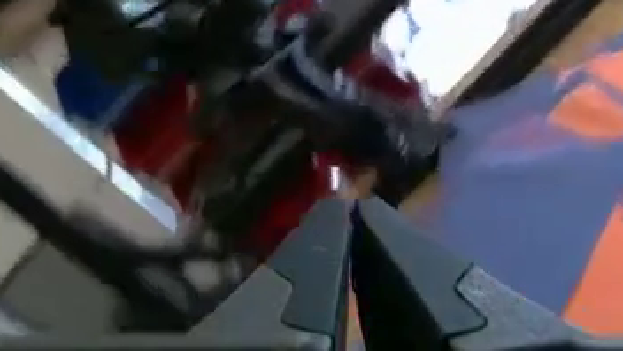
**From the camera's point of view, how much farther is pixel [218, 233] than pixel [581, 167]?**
With pixel [581, 167] set to zero depth, pixel [218, 233] sits at 61.0 centimetres.

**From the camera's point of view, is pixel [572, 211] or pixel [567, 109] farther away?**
Of the two, pixel [567, 109] and pixel [572, 211], the farther is pixel [567, 109].

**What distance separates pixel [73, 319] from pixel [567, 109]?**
distance from pixel [73, 319] to pixel [567, 109] is roughly 196.3 centimetres

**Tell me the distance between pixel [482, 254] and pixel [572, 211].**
The distance separating pixel [482, 254] and pixel [572, 211] is roughly 9.8 centimetres.

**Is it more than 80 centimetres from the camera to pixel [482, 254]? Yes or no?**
No

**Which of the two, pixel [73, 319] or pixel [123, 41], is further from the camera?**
From the camera's viewpoint, the farther of pixel [73, 319] and pixel [123, 41] is pixel [73, 319].

